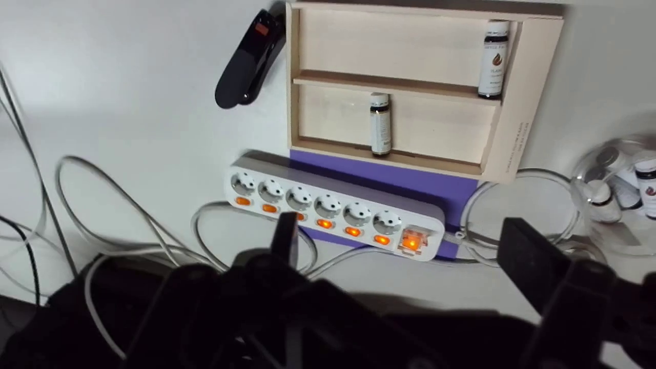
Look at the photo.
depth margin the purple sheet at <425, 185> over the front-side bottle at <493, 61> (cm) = 11
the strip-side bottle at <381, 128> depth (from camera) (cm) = 47
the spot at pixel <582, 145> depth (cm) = 44
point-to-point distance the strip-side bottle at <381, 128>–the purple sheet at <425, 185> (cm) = 11
